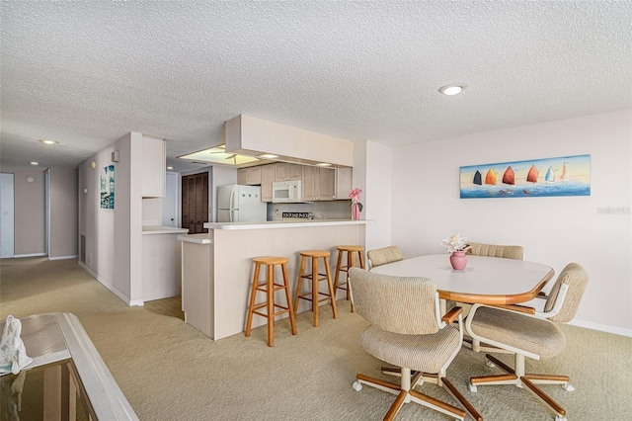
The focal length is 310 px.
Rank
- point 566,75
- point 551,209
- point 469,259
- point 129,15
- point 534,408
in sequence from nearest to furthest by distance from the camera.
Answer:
point 129,15
point 534,408
point 566,75
point 469,259
point 551,209

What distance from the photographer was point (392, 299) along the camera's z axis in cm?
163

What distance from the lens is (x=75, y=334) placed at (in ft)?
4.06

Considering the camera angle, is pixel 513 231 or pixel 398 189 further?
pixel 398 189

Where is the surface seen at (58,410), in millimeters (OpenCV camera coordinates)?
(-910, 708, 1106)

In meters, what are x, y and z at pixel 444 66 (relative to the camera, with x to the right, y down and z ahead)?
(0.88, -0.99, 2.15)

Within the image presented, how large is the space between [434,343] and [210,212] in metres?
5.79

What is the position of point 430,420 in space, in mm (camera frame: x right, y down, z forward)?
(654, 1204, 1793)

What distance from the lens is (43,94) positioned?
263cm

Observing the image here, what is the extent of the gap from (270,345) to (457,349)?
5.19 ft

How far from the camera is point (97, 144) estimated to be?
461 centimetres

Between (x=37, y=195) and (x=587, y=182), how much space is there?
10.2m

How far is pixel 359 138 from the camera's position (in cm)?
433

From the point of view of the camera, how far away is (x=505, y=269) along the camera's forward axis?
2.40 m

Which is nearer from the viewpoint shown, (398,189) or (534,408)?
(534,408)

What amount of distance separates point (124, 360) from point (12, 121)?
2942 mm

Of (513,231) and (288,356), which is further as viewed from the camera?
(513,231)

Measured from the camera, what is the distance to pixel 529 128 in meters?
3.57

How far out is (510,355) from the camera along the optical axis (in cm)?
258

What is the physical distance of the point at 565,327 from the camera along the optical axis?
10.7 ft

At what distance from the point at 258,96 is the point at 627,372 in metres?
3.58

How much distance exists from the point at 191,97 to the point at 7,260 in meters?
7.23

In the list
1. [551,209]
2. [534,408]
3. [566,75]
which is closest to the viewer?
[534,408]
